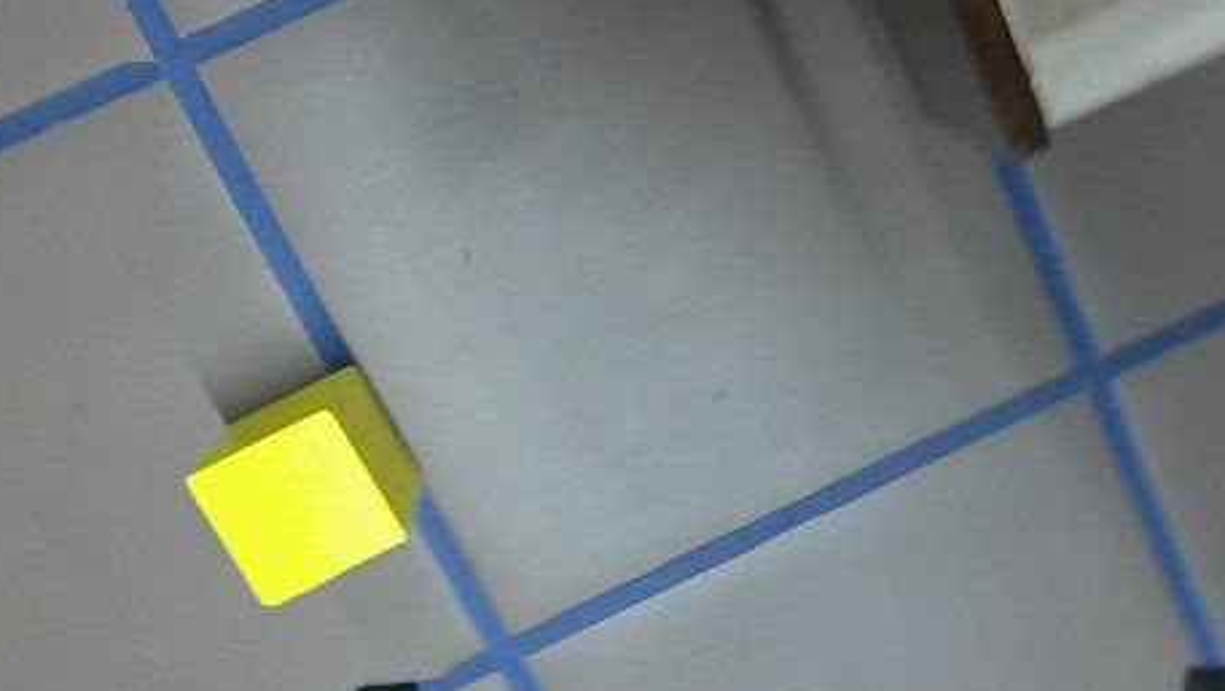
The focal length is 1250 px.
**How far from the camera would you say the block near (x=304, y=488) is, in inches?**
15.1in or so.

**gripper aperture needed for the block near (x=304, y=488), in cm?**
That'd be about 6.7cm.

